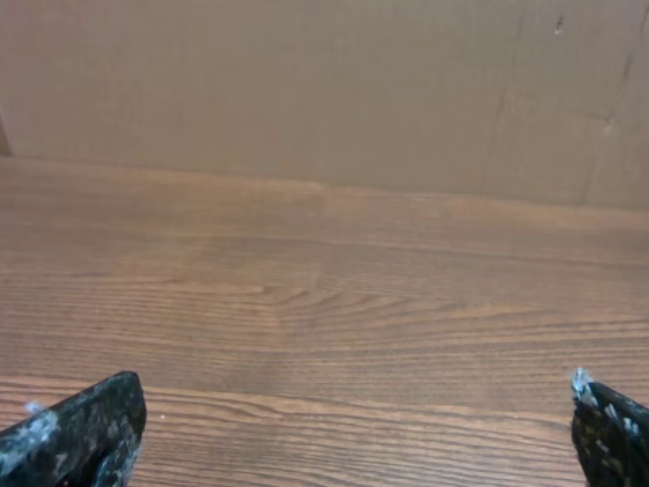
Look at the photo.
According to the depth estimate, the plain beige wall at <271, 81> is 572 millimeters from the camera.
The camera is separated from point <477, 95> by 544 millimeters.
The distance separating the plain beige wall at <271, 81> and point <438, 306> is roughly 363 millimeters.
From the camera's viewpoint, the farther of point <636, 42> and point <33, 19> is point <33, 19>.
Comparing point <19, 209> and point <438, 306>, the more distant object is point <19, 209>.
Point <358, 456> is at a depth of 264 millimeters.
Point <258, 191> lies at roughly 589 millimeters from the camera.
